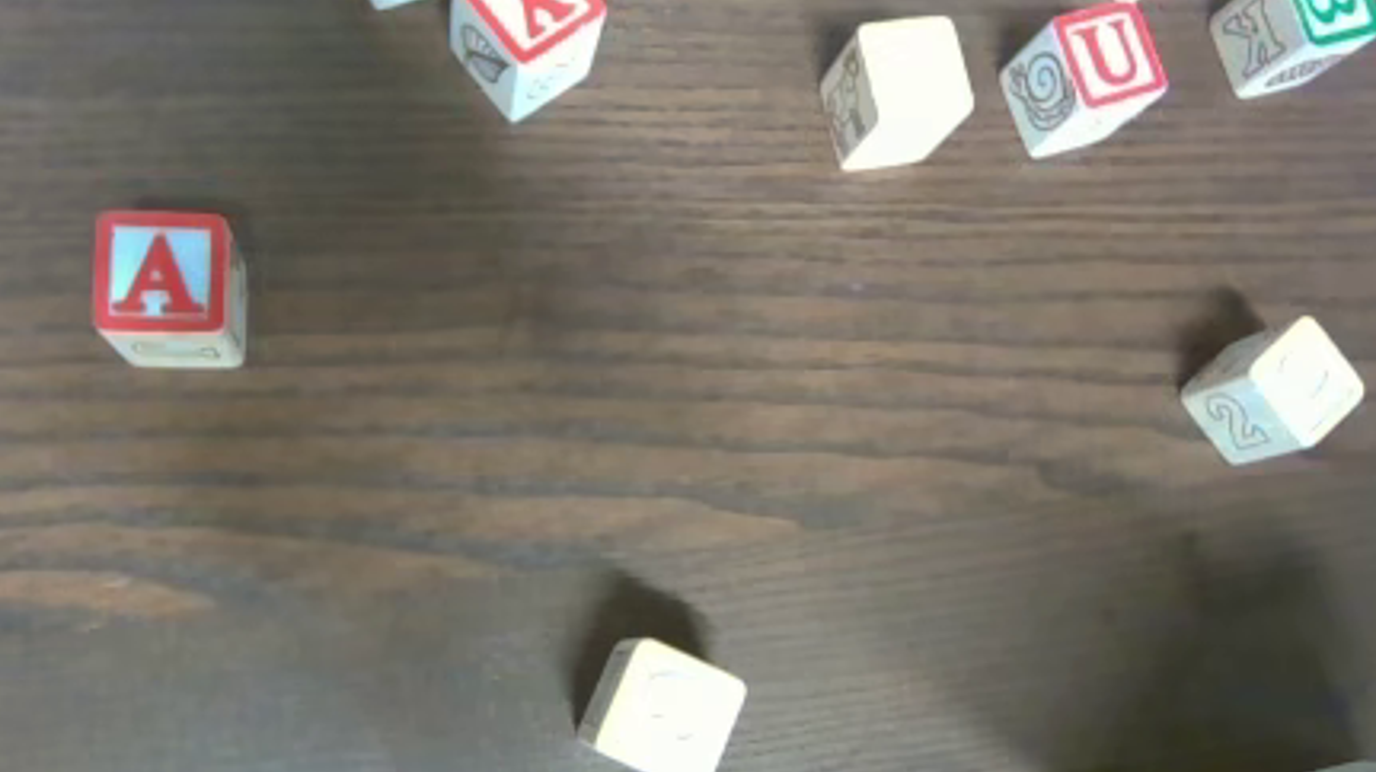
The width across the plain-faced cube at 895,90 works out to four centimetres.
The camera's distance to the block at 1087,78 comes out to thirty centimetres.
